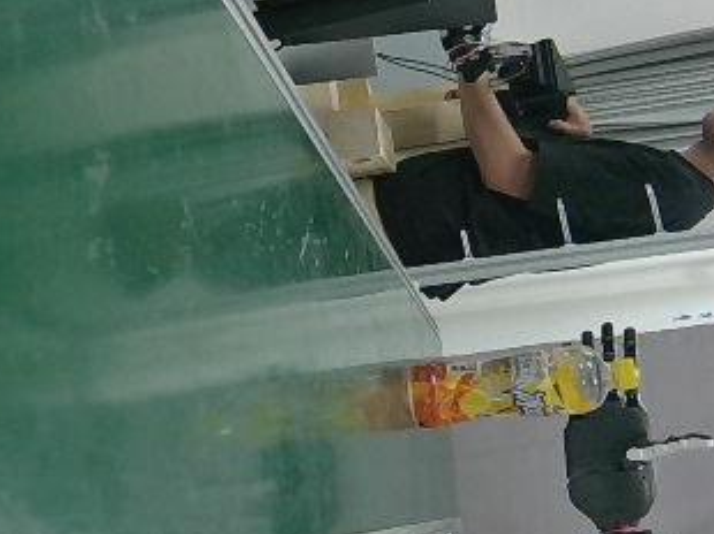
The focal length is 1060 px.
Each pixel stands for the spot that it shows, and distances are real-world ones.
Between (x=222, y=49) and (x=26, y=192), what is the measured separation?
0.230m

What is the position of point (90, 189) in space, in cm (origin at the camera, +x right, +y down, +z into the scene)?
(-7.2, -2.1, 28.4)

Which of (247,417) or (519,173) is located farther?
(519,173)

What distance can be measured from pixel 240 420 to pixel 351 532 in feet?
0.865

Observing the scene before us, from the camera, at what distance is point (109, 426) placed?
27.5 centimetres

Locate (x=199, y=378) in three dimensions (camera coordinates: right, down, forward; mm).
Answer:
(-54, 38, 362)

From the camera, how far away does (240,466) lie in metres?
0.403

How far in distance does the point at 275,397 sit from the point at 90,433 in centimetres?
21.4

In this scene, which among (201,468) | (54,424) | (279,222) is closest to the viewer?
(54,424)

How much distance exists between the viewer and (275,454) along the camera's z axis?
0.462 meters

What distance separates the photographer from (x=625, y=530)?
53.04 inches

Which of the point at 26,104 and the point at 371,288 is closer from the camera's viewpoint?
the point at 26,104

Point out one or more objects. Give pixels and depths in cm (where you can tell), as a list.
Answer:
- person [595, 180]: 192.8 cm
- bottle [503, 392]

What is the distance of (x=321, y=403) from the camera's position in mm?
597

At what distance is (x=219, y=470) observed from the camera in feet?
1.226

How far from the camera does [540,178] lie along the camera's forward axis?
6.343 feet

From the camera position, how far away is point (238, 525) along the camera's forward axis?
1.277 ft

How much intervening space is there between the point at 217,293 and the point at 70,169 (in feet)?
0.441
